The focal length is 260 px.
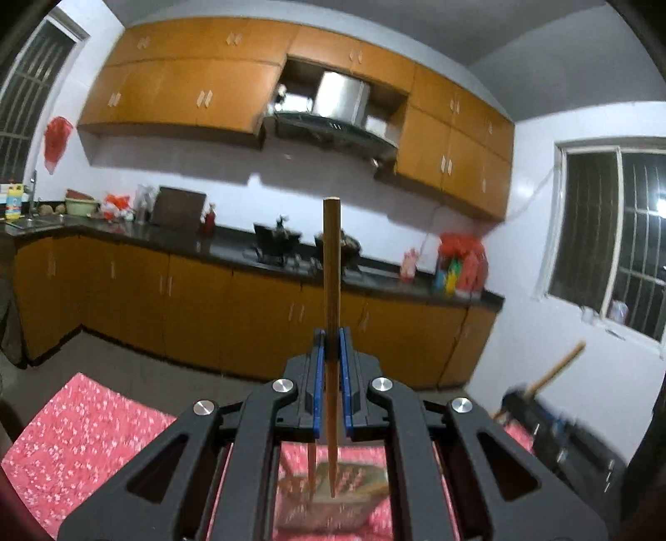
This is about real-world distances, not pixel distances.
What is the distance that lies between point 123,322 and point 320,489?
159.4 cm

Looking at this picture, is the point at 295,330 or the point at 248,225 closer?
the point at 295,330

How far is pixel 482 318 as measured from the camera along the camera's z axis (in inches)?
66.62

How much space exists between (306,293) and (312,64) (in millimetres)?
1505

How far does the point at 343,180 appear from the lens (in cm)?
185.7

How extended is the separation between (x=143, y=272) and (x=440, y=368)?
6.798ft

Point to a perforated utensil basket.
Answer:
(358, 499)

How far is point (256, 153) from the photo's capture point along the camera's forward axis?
1.690 meters

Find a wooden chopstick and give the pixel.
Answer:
(331,266)

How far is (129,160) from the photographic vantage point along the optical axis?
4.782 feet

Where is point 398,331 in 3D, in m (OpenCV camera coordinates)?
(0.413, 0.380, 1.547)

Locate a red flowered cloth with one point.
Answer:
(84,436)

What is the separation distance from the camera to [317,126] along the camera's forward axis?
52.99 inches

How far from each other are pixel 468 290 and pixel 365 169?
4.111 feet

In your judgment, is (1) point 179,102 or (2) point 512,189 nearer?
(1) point 179,102

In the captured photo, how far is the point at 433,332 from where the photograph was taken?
1.614 meters

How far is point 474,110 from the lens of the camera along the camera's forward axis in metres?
1.561

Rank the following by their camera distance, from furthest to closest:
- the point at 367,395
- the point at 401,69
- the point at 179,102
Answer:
1. the point at 401,69
2. the point at 179,102
3. the point at 367,395

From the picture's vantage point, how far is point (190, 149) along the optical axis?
1.574m

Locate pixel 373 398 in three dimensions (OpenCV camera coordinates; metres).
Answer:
(0.013, 0.042, 0.076)
